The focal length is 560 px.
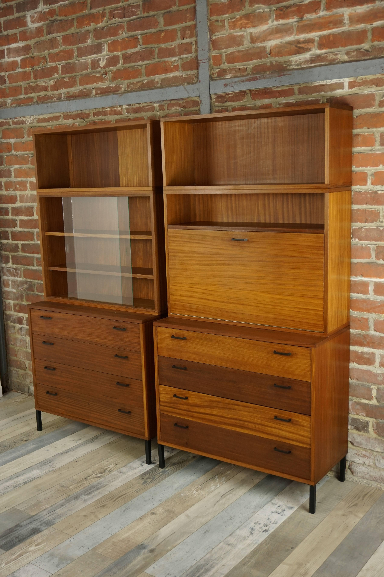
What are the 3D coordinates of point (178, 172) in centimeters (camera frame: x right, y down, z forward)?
(-8, -66, 318)

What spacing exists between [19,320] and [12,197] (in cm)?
97

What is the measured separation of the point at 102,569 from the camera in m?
2.39

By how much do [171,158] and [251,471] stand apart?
5.93ft

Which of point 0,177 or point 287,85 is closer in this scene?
point 287,85

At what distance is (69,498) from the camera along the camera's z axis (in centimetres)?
296

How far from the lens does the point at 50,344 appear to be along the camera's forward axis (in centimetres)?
363

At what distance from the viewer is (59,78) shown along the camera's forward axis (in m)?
3.92

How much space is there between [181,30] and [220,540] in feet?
9.07

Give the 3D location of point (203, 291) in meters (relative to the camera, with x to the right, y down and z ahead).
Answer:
(0.06, 0.02, 3.04)

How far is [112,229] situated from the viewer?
340 centimetres

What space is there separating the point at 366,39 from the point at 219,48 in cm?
85

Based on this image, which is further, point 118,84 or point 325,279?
point 118,84

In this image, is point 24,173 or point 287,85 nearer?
point 287,85

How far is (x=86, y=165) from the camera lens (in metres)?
3.79

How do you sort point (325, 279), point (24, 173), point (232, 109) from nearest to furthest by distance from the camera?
point (325, 279)
point (232, 109)
point (24, 173)

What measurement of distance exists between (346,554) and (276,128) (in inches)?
82.2

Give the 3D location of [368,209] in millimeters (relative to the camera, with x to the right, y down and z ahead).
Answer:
(879, -396, 2809)

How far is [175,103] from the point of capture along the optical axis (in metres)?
3.41

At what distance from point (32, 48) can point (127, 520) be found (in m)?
3.22

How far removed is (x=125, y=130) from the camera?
3.54m

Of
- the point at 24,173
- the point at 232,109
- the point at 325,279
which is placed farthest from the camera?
the point at 24,173

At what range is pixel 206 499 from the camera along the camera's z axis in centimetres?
290
